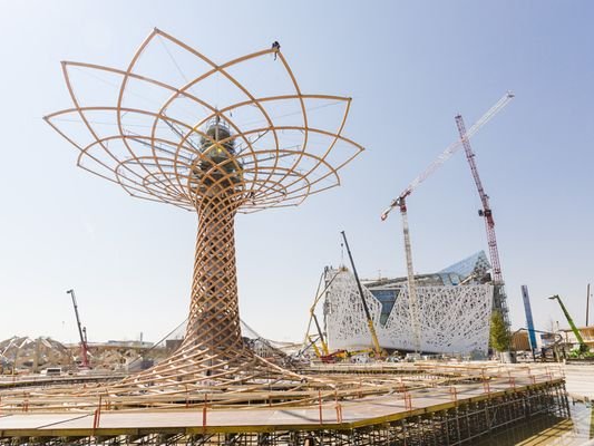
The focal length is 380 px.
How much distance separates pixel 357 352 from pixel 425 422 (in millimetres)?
50088

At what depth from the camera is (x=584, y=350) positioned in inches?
1543

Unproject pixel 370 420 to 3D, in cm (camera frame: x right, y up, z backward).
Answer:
(176, -473, -908)

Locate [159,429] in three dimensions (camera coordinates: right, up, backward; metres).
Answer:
(-3.12, -4.71, -8.63)

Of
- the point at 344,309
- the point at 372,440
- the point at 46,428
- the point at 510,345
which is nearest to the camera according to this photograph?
the point at 46,428

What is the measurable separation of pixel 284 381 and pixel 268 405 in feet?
17.5

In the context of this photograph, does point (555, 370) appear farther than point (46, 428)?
Yes

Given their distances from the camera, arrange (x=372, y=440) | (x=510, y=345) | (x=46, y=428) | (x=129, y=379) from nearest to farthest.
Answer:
(x=46, y=428) → (x=372, y=440) → (x=129, y=379) → (x=510, y=345)

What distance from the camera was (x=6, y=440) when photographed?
1201cm

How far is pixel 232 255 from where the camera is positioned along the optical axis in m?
18.1

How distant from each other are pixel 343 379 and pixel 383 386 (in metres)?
3.61

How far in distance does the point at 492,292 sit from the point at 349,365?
2944cm

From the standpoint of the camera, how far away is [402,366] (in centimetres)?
3457

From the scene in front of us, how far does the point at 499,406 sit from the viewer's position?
15.8 metres

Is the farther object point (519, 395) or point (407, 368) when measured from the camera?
point (407, 368)

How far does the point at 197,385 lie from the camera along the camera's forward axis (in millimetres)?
14538

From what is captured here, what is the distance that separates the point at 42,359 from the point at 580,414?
69.8 m

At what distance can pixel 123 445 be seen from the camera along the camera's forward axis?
12.8m

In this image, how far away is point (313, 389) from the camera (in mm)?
14849

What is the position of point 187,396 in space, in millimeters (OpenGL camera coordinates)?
(-3439, -5460, -11945)

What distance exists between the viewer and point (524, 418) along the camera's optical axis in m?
17.4

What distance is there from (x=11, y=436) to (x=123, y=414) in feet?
8.02

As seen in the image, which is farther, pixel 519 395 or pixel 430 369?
pixel 430 369
